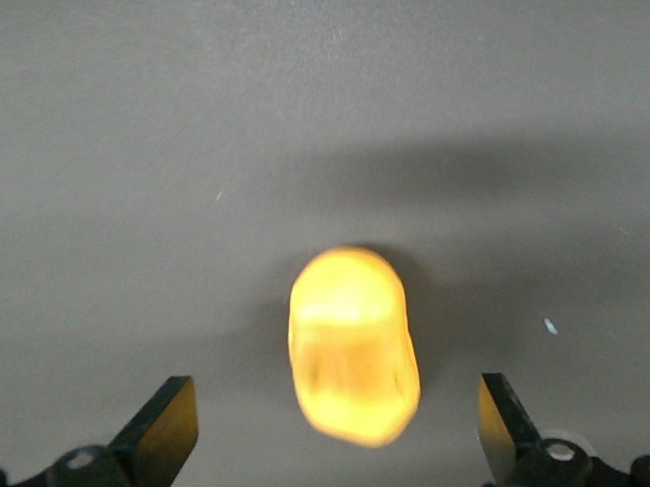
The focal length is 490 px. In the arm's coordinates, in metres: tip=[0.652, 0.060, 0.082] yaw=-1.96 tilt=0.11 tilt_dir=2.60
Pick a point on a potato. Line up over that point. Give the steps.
Potato: at (352, 346)
Going straight down, the gripper lands at: (347, 350)
Gap right in the picture ~ 0.002 m
Gap up in the picture ~ 0.002 m
Picture right, in the arm's axes = (cos(yaw), sin(yaw)) = (cos(-1.96), sin(-1.96)) = (-0.379, -0.925)
Picture up, in the arm's axes = (-sin(yaw), cos(yaw)) = (0.925, -0.379)
Move = gap right * picture right + gap up * picture up = 0.002 * (-0.379, -0.925) + 0.002 * (0.925, -0.379) = (0.001, -0.003) m
Goal = tip + move = (0.652, 0.060) + (0.001, -0.003) = (0.653, 0.057) m
Length of the move = sqrt(0.001**2 + (-0.003)**2) = 0.003 m
Already lined up (within 0.02 m)? 0.003 < 0.02, so yes
